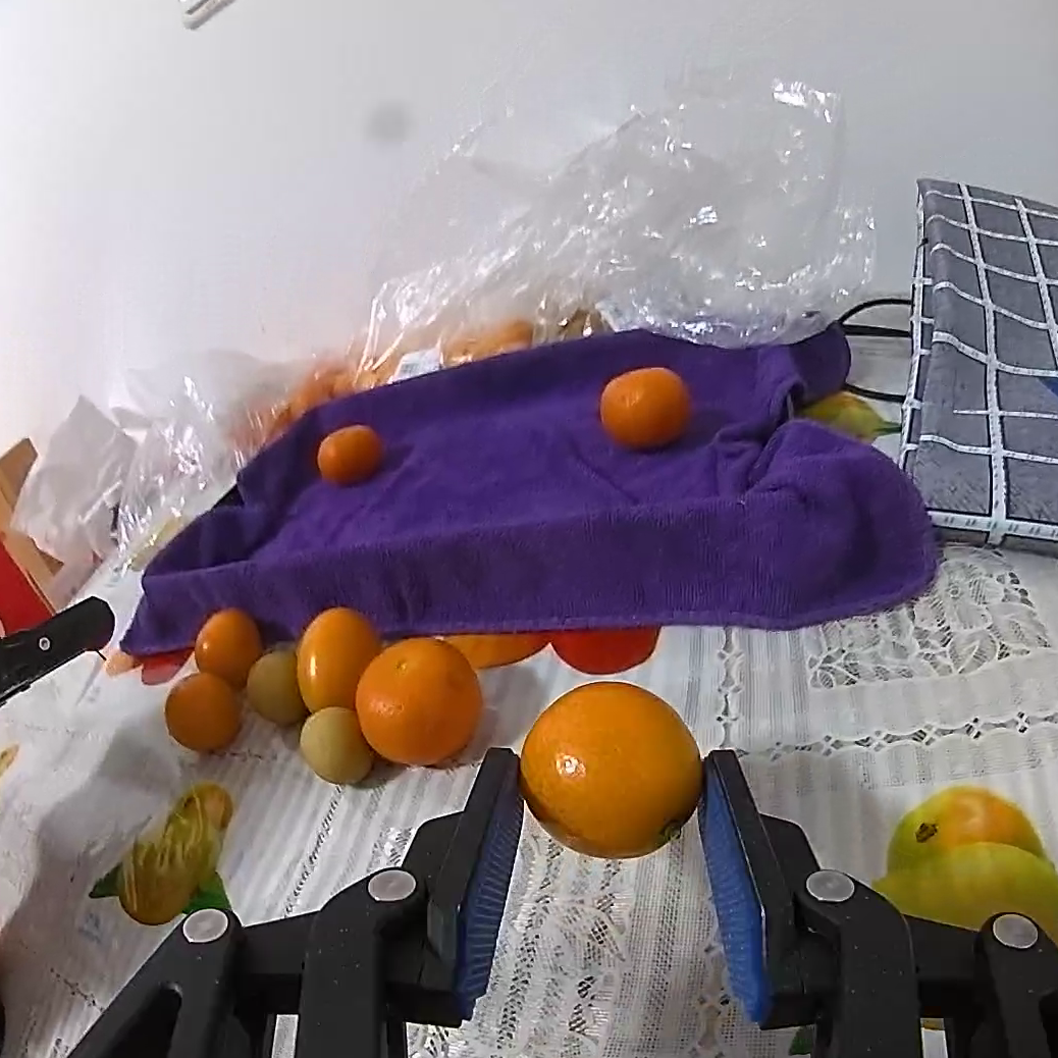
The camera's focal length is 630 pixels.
(1) If the photo were cut along a vertical line running between the small orange located at (x=420, y=702) and the bigger orange located at (x=612, y=761), which piece would hold the bigger orange located at (x=612, y=761), the left or right one?
Solution: right
(2) If someone who confuses left with right were asked to point at the object on the right here, which would they point at, the small orange located at (x=420, y=702) or the bigger orange located at (x=612, y=761)?
Solution: the small orange
(3) For the small orange located at (x=420, y=702) and the bigger orange located at (x=612, y=761) to be equally far from the camera by moving only the small orange located at (x=420, y=702), should the small orange located at (x=420, y=702) go away from the camera or toward the camera?
Solution: toward the camera
(4) Suppose you skip the bigger orange located at (x=612, y=761) except when it is farther from the camera than the small orange located at (x=420, y=702). Do you skip the bigger orange located at (x=612, y=761)?
Solution: yes
